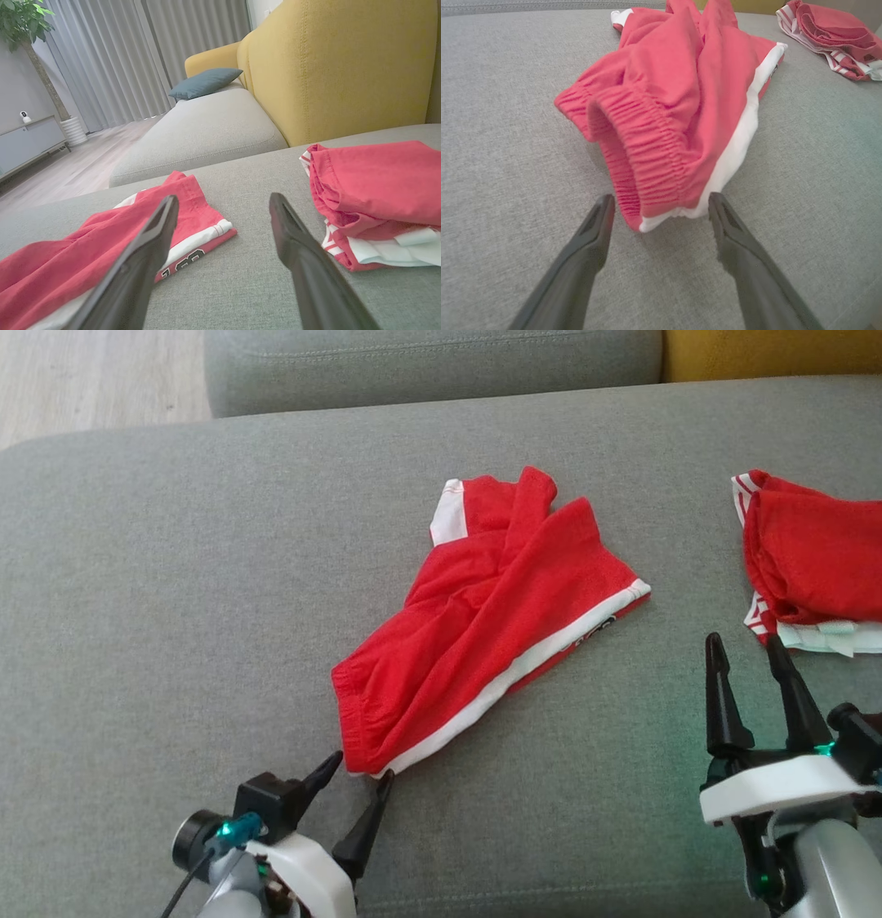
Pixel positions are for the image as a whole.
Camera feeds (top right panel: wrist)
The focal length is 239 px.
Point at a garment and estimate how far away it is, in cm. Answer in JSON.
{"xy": [689, 91], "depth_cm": 10.6}
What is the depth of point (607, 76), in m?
0.136
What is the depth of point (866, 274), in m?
0.159
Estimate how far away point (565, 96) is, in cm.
12.9
